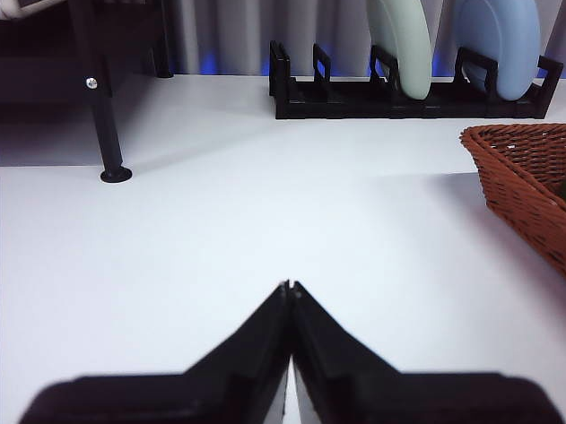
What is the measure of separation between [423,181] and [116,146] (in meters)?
0.30

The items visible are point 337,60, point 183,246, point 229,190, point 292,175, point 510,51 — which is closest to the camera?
point 183,246

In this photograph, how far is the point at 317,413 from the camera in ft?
0.27

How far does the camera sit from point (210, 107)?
57.6cm

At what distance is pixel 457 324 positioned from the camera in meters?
0.26

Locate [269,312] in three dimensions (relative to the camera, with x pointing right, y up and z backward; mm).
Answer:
(-3, -26, -105)

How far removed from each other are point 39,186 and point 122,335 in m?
0.21

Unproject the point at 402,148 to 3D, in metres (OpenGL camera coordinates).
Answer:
(0.143, 0.077, -0.487)

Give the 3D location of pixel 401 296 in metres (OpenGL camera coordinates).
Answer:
(0.082, -0.058, -0.280)

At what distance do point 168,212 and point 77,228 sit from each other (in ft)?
0.23

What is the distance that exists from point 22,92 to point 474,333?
0.39 m

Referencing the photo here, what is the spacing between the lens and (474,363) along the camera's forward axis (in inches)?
9.34

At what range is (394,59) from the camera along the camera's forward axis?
54.3 cm

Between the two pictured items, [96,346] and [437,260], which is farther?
[437,260]

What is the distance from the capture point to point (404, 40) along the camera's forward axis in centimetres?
50.2

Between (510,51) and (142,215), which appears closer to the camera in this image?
(142,215)

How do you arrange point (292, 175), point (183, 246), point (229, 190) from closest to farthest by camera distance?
point (183, 246) < point (229, 190) < point (292, 175)

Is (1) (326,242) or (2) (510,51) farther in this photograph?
(2) (510,51)

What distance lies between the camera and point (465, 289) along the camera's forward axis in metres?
0.29

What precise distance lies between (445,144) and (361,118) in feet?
0.40

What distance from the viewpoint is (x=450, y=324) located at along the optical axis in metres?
0.26

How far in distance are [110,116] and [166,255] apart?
149mm

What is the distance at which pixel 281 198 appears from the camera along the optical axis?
38.0 cm
